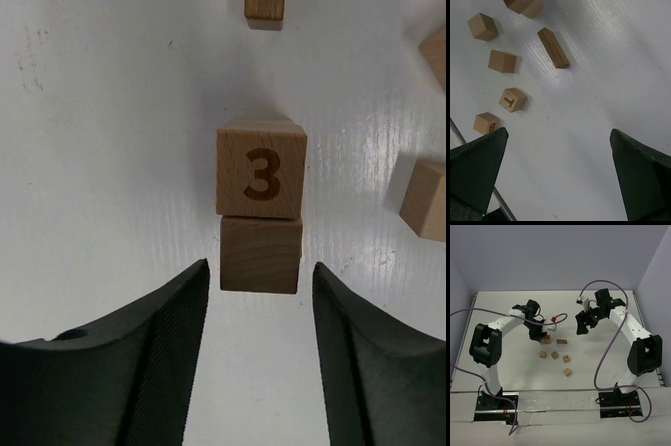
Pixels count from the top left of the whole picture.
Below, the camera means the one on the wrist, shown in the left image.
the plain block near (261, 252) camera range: 13.4 centimeters.
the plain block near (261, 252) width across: 2.9 centimeters.
